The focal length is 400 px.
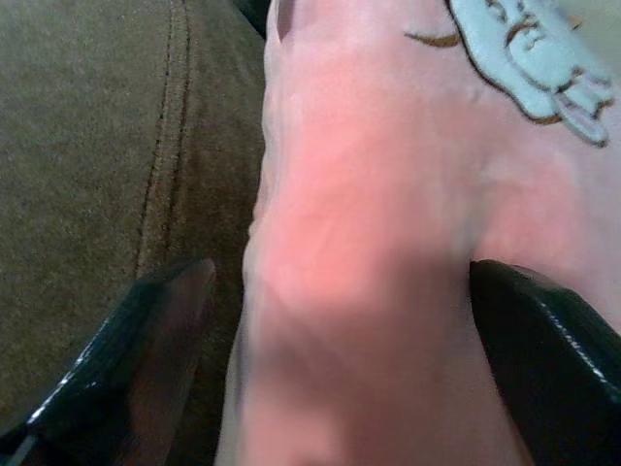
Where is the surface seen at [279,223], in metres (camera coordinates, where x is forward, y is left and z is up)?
(0.100, 0.009, 0.003)

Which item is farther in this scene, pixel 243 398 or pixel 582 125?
pixel 582 125

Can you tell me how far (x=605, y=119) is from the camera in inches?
6.48

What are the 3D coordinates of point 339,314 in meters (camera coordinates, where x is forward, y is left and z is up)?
(0.087, -0.005, -0.017)

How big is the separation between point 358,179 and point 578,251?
2.70 inches

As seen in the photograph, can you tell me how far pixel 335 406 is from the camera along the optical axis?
83 mm

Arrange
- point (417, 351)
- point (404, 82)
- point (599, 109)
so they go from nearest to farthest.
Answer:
point (417, 351)
point (404, 82)
point (599, 109)

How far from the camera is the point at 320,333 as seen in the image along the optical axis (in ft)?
0.28

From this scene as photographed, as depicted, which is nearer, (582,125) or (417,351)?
(417,351)

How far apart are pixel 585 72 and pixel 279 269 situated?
153 millimetres

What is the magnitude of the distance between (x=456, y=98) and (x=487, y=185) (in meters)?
0.03

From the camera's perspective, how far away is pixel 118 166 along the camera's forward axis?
139 millimetres

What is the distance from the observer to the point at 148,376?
66mm

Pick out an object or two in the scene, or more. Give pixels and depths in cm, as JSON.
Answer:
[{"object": "pink pillow", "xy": [387, 243], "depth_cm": 9.3}, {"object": "brown sofa", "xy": [108, 146], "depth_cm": 14.1}]

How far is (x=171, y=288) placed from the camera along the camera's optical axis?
0.08m

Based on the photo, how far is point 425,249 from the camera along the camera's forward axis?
94 mm

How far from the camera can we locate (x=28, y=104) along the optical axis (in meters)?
0.13

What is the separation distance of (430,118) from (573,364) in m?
0.07
